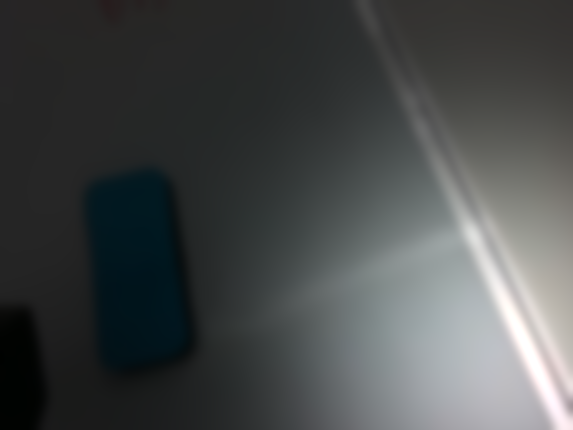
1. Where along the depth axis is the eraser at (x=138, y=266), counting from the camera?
Around 39.1 centimeters.
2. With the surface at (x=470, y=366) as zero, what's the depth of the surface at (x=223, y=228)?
5.8 centimeters farther.
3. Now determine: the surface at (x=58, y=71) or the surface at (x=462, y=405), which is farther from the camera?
The surface at (x=58, y=71) lies farther out.
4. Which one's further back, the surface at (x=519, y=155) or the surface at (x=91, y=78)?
It's the surface at (x=91, y=78).
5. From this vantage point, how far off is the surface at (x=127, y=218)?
About 40.5 centimeters from the camera.
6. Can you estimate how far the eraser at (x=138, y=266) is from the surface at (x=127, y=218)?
Estimated: 3.3 centimeters.
